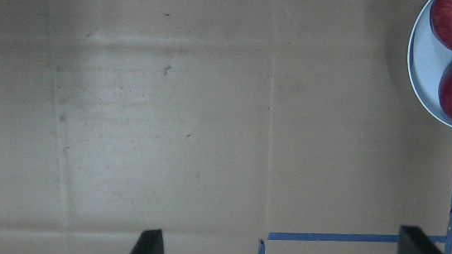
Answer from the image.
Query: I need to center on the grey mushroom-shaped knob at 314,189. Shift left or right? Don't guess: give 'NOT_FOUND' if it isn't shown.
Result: NOT_FOUND
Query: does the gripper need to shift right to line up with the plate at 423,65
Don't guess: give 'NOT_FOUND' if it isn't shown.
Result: yes
